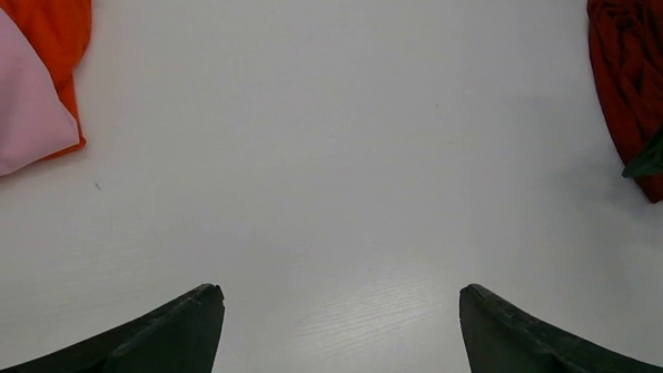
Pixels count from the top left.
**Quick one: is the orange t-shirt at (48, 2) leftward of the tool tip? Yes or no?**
yes

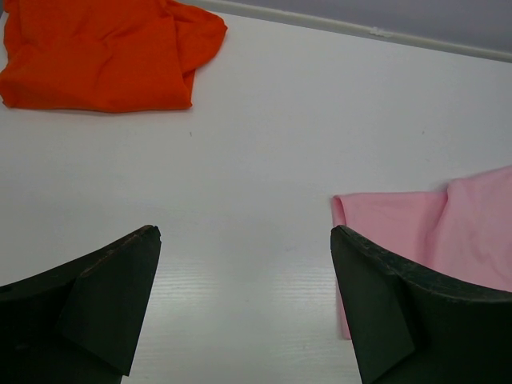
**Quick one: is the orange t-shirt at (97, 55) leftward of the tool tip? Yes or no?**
yes

